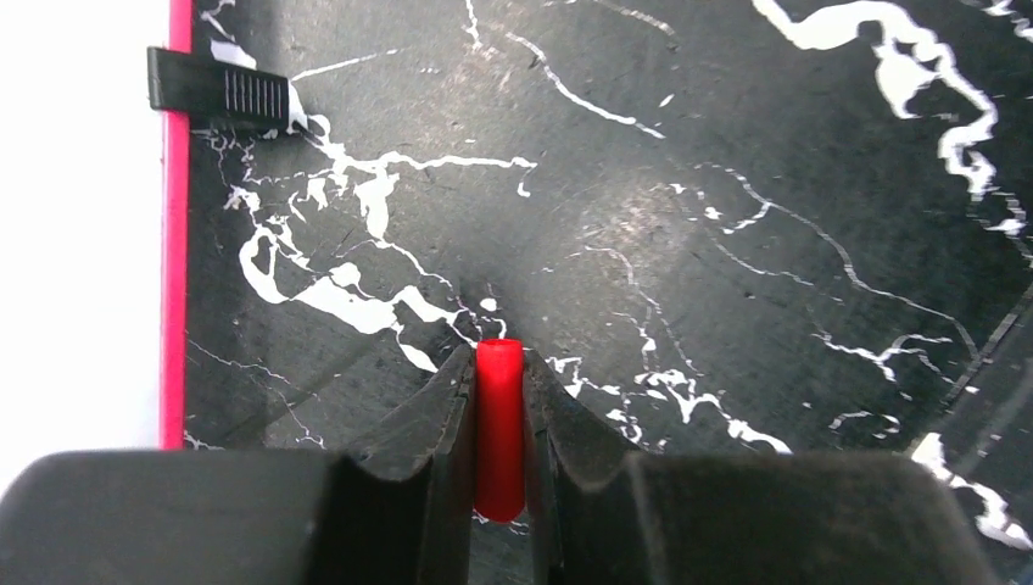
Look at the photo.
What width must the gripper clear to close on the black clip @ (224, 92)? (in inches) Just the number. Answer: 0.5
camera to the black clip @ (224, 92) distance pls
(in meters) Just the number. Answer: 0.122
